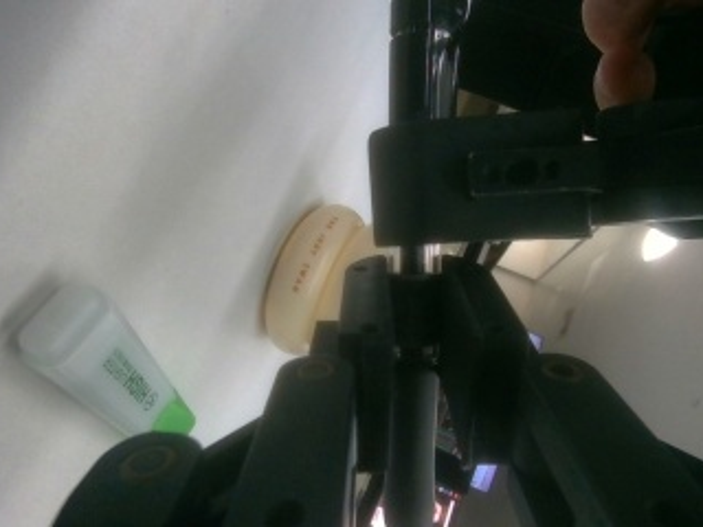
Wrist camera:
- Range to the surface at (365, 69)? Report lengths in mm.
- Approximately 302 mm.
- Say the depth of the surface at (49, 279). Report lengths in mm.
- 130 mm, roughly.
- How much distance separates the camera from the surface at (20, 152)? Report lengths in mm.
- About 108 mm from the camera.
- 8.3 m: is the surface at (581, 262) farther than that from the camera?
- No.
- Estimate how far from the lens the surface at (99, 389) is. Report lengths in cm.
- Its depth is about 14.6 cm.
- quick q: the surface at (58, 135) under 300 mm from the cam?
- Yes.
